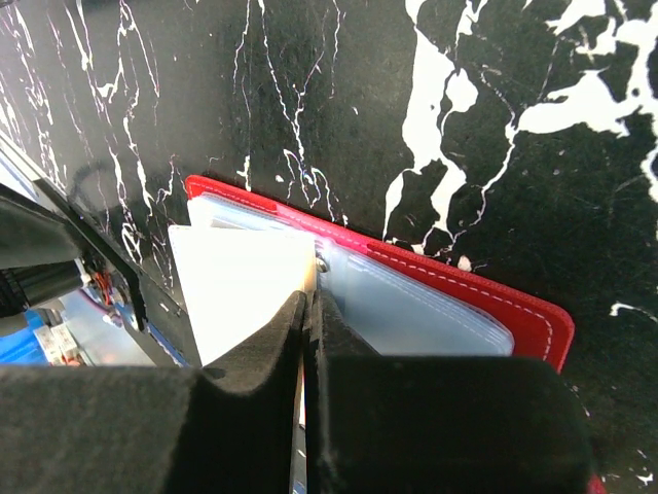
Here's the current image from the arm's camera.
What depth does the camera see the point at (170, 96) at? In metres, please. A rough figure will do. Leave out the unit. 0.17
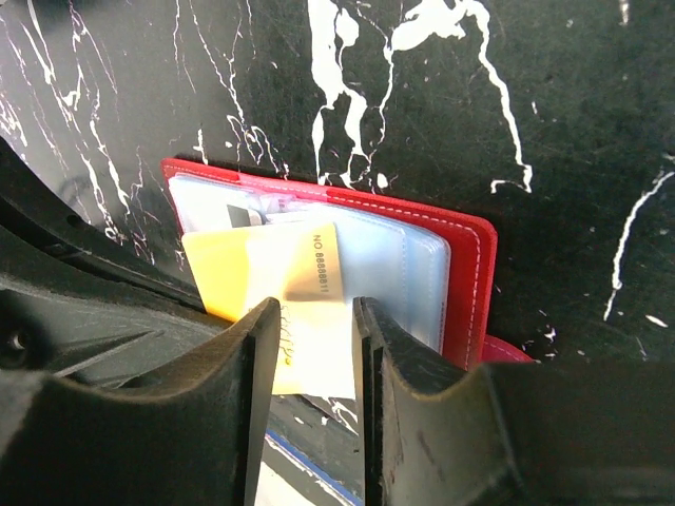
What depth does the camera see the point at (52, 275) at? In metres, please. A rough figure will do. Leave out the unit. 0.14
